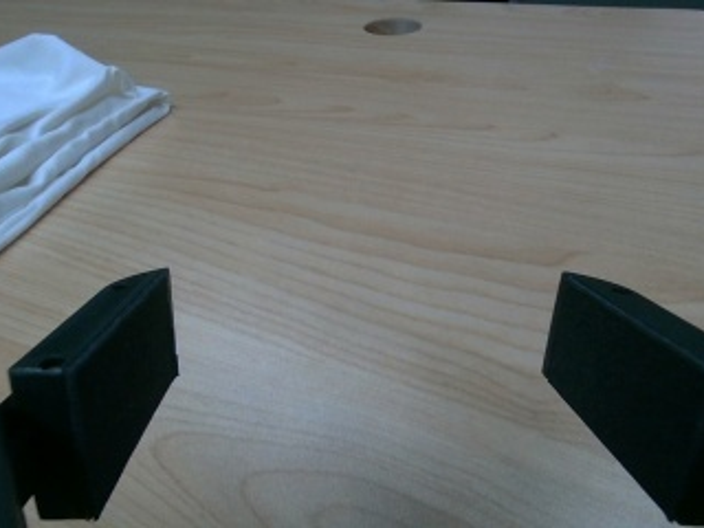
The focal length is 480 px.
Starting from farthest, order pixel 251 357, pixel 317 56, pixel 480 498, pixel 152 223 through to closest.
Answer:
1. pixel 317 56
2. pixel 152 223
3. pixel 251 357
4. pixel 480 498

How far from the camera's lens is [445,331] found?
165 mm

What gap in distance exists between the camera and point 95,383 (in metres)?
0.065

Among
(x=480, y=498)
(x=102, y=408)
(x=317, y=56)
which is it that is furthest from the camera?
(x=317, y=56)

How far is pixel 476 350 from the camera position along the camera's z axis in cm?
15.9

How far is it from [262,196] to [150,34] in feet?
1.030

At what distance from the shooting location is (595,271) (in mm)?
184

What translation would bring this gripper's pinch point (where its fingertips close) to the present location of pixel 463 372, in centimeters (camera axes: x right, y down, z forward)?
(3.4, 2.8, 4.0)

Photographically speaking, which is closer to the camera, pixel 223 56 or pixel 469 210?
pixel 469 210

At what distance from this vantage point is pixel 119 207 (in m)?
0.225

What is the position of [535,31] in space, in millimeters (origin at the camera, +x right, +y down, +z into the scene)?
(144, -184, 387)

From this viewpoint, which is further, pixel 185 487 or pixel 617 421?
pixel 185 487

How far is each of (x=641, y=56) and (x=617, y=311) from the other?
0.333m

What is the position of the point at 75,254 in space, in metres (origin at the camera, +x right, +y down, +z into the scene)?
(-0.121, -0.004, 0.200)

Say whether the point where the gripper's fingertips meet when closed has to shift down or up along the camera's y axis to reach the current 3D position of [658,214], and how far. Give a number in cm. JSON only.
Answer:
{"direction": "up", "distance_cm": 2.7}

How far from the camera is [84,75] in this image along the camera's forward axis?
27.3 cm

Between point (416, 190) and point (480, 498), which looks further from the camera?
point (416, 190)

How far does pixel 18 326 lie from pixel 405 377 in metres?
0.143

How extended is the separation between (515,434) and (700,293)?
9.2 centimetres

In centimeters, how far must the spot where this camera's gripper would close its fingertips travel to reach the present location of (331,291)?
6.8

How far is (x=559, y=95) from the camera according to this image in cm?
29.8

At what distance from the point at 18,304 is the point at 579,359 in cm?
19.4

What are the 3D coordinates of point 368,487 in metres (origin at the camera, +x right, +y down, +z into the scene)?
(0.004, 0.059, 0.126)

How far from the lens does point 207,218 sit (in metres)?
0.216

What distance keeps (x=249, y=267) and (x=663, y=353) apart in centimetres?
14.7

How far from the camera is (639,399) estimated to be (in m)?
0.078

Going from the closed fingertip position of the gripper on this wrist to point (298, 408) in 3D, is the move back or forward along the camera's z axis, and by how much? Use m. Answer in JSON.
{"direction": "forward", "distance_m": 0.031}
